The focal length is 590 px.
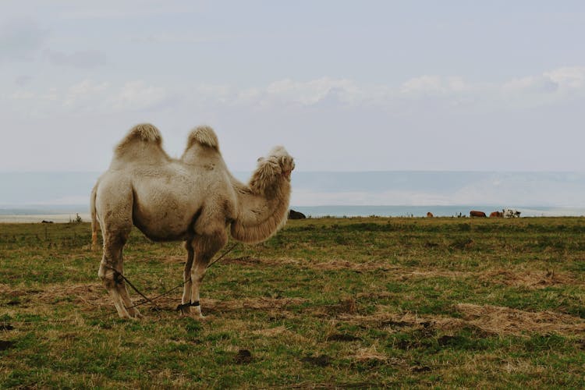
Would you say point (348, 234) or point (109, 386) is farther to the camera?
point (348, 234)

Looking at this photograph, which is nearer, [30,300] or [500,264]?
[30,300]

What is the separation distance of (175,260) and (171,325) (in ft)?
29.7

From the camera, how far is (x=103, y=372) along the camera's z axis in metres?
7.47

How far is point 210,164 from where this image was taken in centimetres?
1129

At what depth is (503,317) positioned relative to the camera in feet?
34.7

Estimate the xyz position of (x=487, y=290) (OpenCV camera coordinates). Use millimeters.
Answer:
(4491, 2196, 13547)

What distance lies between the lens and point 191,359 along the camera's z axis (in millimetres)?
8070

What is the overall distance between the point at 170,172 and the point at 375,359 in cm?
505

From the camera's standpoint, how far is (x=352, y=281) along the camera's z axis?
49.0 ft

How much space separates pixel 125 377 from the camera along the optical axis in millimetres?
7301

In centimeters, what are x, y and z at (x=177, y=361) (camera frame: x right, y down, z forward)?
(-157, 227, 802)

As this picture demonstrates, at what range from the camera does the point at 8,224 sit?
123ft

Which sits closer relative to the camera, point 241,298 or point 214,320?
point 214,320

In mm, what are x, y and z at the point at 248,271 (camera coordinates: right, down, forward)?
(-1232, 2149, 16484)

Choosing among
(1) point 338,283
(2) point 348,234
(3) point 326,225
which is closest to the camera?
(1) point 338,283

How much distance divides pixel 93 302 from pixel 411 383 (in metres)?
7.28

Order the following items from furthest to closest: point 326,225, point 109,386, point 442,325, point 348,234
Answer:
1. point 326,225
2. point 348,234
3. point 442,325
4. point 109,386

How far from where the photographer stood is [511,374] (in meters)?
7.51

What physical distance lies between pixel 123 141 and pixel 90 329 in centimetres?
345

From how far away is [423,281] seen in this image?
14.8m

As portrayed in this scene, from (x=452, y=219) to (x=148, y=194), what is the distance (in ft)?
96.4

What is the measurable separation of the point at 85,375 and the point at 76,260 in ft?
40.8
